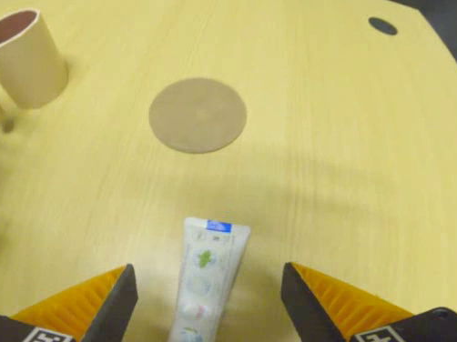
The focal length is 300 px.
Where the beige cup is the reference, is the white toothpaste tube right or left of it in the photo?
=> right
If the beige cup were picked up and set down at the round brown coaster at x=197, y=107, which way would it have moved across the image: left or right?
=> right
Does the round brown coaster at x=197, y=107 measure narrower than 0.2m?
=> Yes
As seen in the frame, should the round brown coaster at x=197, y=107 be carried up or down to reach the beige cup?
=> up
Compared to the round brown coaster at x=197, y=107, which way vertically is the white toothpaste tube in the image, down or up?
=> down
